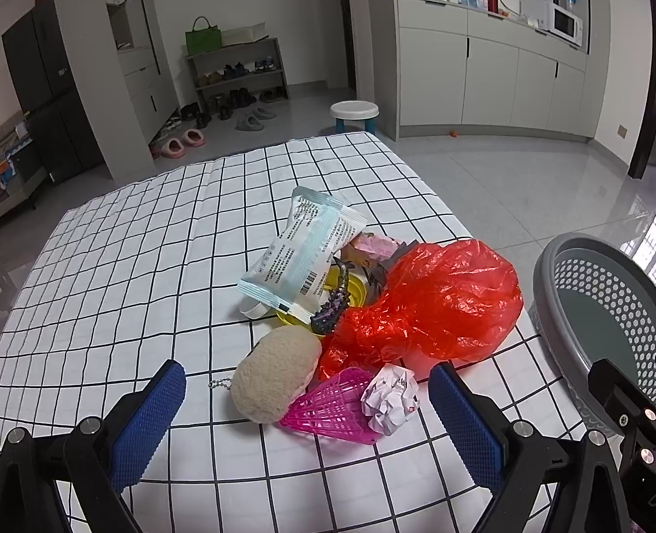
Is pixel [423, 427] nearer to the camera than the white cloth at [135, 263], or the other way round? Looks like pixel [423, 427].
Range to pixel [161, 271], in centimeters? It's about 32 centimeters away.
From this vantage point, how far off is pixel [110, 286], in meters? Looks like 0.31 meters.
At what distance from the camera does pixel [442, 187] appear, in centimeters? Somewhere near 120 centimeters.
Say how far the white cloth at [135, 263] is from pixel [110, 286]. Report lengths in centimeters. Estimated: 4 centimeters.
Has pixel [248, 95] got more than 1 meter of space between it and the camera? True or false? True
